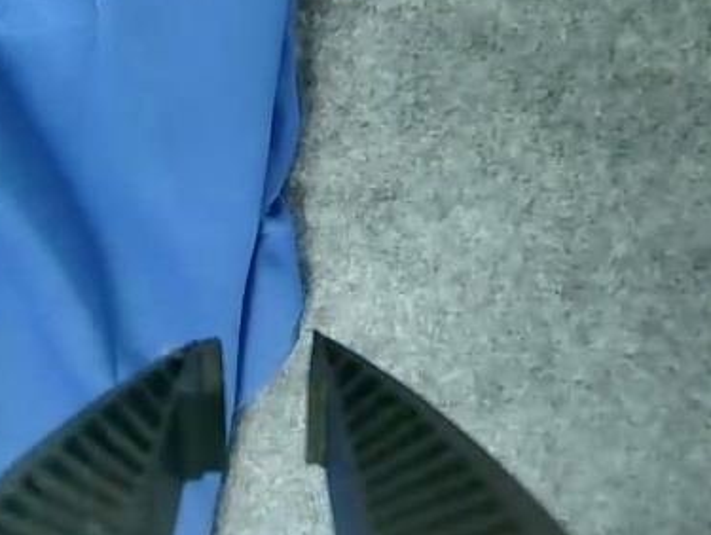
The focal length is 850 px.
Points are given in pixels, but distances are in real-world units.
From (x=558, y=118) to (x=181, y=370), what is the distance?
150mm

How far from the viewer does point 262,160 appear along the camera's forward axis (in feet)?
0.658

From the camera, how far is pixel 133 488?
9.7cm

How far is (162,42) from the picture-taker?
0.176m

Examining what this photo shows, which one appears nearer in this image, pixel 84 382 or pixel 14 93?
pixel 14 93

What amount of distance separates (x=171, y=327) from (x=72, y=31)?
0.257ft

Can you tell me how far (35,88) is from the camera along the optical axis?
17.1cm

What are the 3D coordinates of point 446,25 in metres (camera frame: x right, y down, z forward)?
(0.024, -0.065, 0.229)

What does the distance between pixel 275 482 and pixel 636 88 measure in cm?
14.9

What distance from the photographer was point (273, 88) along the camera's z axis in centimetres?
19.5

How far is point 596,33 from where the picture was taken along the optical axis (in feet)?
0.764

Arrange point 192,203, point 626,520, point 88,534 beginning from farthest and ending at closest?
point 626,520
point 192,203
point 88,534

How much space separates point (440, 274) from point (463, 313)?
0.044 ft

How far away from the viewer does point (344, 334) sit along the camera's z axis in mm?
245

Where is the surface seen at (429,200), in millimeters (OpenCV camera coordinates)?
(20, -19, 239)

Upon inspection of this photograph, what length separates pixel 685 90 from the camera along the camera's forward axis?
0.781 feet

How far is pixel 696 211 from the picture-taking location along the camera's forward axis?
0.246 meters

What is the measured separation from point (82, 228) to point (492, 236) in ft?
0.370

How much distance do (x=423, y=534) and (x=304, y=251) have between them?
156 millimetres

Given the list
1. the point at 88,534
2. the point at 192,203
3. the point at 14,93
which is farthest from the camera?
the point at 192,203

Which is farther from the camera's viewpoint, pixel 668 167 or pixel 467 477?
pixel 668 167

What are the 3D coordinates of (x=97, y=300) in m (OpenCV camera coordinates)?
(-0.061, 0.008, 0.198)

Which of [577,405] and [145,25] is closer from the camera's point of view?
[145,25]
